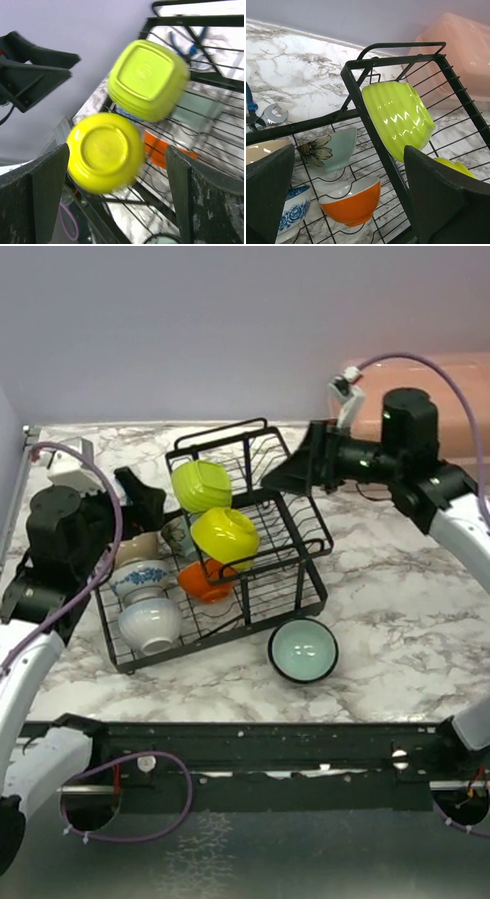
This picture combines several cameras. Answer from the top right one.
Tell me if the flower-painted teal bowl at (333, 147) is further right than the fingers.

No

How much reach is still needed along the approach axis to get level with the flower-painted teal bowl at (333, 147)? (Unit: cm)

Around 10.5 cm to go.

